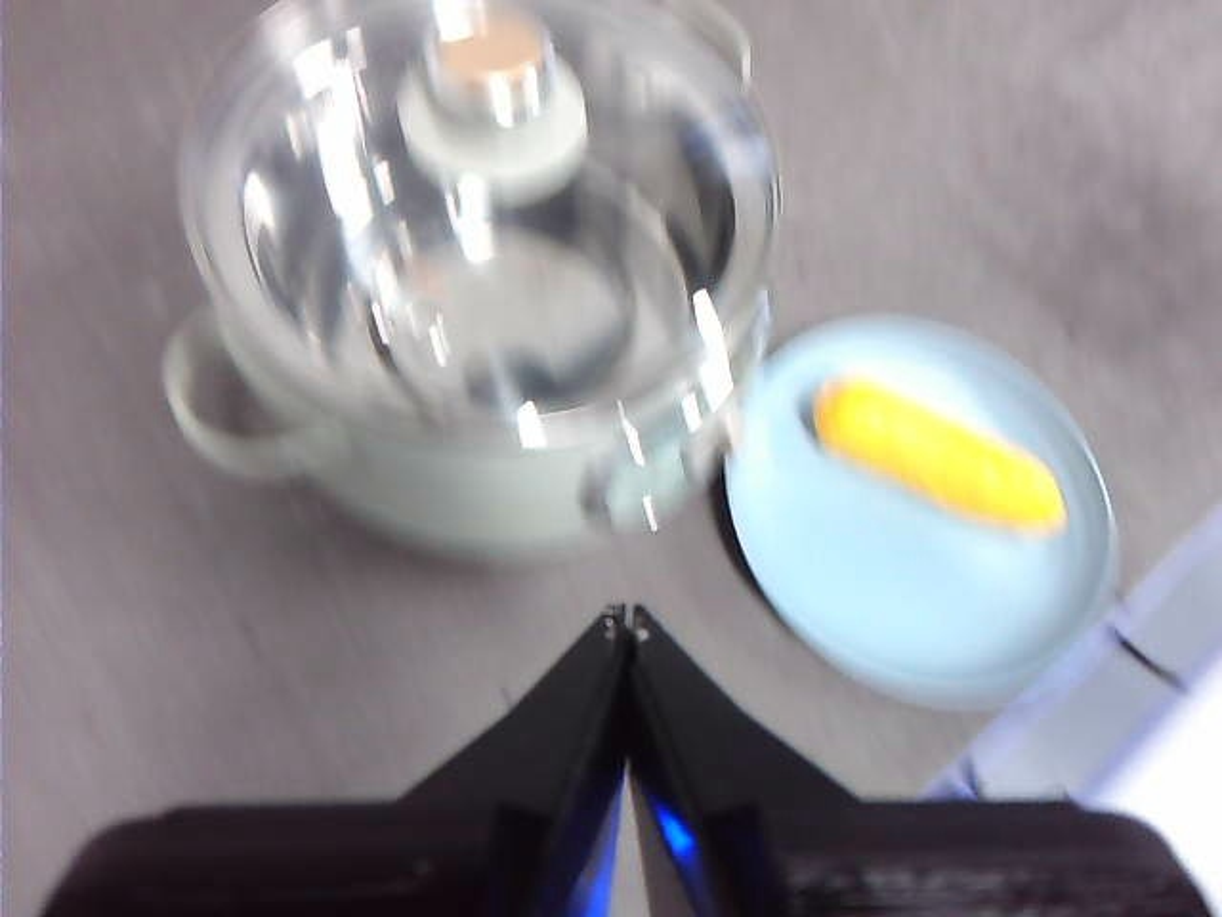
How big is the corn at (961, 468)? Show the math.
Actual span ≈ 13.5 cm
Edges: (815, 403), (1064, 515)
Apparent span = √((1064 − 815)² + (515 − 403)²) = 273 px
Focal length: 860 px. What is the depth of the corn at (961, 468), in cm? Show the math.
Depth = focal length × actual span ÷ apparent span = 860 × 13.5 ÷ 273 = 42.5 cm
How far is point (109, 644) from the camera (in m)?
0.400
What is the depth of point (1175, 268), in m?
0.545
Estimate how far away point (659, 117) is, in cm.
40.9
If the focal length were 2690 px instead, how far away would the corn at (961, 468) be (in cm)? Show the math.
Depth = focal length × actual span ÷ apparent span = 2690 × 13.5 ÷ 273 = 133.0 cm
